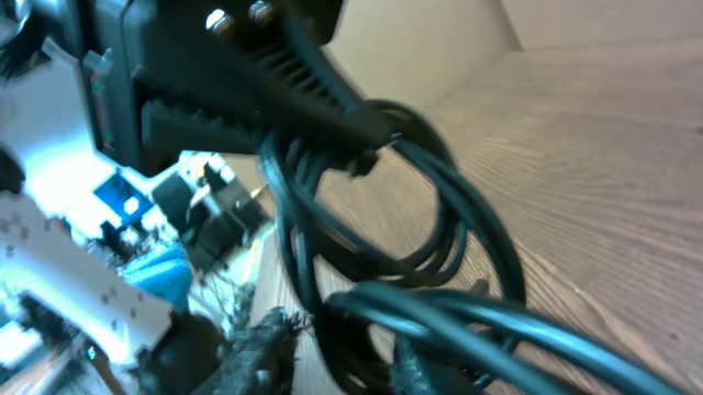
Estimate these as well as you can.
How much further from the camera does pixel (437, 80) appear to be than pixel (458, 349) in centimetres? Just the number.
84
distance from camera to pixel (618, 304) in centimetres? Just the number.
28
What distance is there between pixel (618, 304) and pixel (157, 353) in centimetres? Just the number.
42
Camera-to-pixel (620, 304) range in centimetres? Just the number.
28
Quick one: depth of pixel (157, 353) in centimetres? Just the number.
36
Estimate depth: pixel (547, 275). Give it in centimetres. Just the number.
34
I'd like the distance from the camera to pixel (613, 172). Give it in centimetres. Just the number.
39
